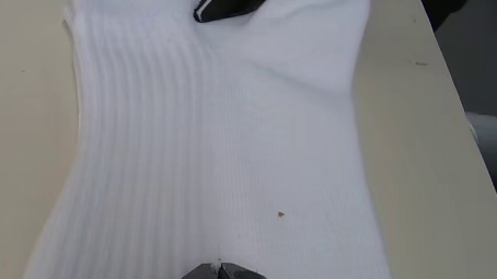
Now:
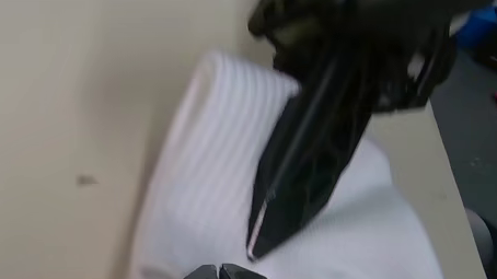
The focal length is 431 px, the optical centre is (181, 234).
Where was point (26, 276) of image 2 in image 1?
out of view
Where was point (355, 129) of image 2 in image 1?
moved
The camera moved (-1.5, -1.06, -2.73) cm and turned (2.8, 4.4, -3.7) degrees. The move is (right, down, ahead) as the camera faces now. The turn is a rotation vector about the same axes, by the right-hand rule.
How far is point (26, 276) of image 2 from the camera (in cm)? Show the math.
Match in image 1: out of view, so can't triangulate
Depth ≈ 13.6 cm
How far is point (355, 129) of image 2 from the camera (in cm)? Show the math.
Match in image 1: it moved, so can't triangulate
Depth ≈ 13.8 cm
